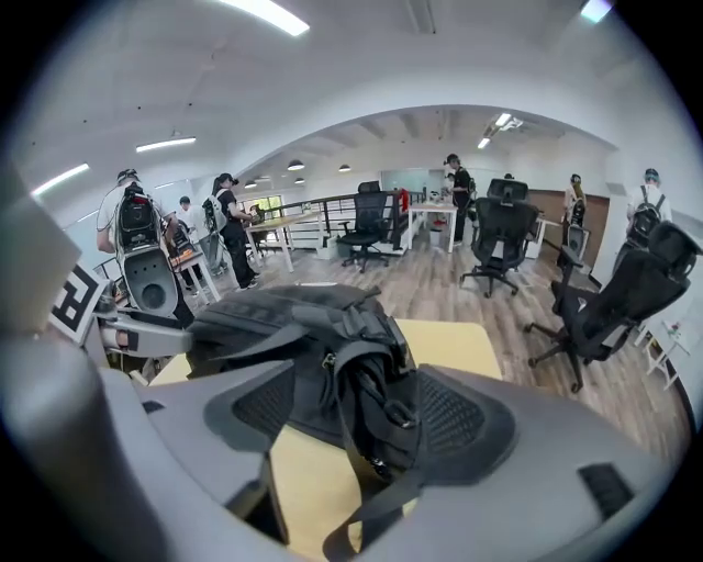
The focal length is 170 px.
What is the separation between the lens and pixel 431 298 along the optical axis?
1624 mm

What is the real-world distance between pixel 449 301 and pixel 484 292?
1.635 feet

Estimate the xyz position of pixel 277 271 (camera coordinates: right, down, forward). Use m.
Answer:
(-1.300, -0.178, 2.638)

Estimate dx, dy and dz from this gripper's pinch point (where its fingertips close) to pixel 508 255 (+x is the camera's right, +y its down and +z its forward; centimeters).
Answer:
(147.3, -31.2, 113.1)

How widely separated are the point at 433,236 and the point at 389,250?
1.16m

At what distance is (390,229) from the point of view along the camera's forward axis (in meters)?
2.44

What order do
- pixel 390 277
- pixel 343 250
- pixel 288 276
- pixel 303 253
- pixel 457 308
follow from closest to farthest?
1. pixel 457 308
2. pixel 390 277
3. pixel 288 276
4. pixel 343 250
5. pixel 303 253

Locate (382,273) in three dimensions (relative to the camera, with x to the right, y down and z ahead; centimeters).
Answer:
(38.1, -11.3, 220.7)

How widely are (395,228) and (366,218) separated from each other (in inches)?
20.33

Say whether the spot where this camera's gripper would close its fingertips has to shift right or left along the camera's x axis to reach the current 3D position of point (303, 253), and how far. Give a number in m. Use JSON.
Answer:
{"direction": "left", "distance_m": 1.051}

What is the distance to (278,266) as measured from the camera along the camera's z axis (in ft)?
9.43

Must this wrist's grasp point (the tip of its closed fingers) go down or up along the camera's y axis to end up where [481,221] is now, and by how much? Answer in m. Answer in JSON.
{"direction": "up", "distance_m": 0.626}

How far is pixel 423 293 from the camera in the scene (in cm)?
170.8

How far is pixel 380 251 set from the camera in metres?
2.61

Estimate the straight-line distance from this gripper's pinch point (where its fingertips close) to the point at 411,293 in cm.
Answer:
174.2

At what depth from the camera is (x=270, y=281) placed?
235.4 cm

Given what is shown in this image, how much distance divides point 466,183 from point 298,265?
3.30 meters

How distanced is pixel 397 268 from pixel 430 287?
0.63 meters

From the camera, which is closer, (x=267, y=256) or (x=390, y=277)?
(x=390, y=277)

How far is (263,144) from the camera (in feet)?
8.85

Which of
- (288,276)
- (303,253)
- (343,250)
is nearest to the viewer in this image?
(288,276)

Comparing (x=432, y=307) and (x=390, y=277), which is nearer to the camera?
(x=432, y=307)

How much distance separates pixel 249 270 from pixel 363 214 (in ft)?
6.31

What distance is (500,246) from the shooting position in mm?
1282

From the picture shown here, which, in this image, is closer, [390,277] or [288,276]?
[390,277]

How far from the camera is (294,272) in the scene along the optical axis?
252.2cm

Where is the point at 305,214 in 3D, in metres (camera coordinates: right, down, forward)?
(-0.823, -1.148, 2.630)
